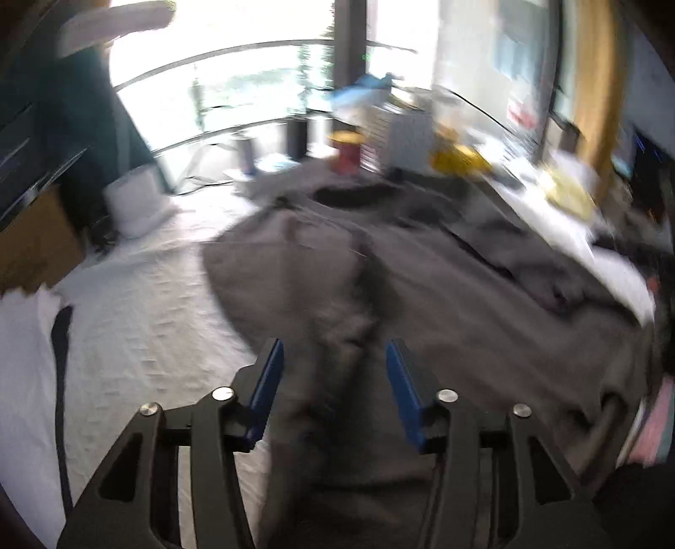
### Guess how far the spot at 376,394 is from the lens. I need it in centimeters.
The spot at 376,394 sits about 16.2cm away.

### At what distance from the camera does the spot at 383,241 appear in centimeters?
I'd say 27.2cm.

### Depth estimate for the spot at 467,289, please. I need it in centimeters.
22.4cm.

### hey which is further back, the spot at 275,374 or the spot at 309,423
I think the spot at 309,423.

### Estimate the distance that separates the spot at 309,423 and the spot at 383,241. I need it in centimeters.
Just about 19.4cm.

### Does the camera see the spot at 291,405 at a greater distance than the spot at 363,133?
nope

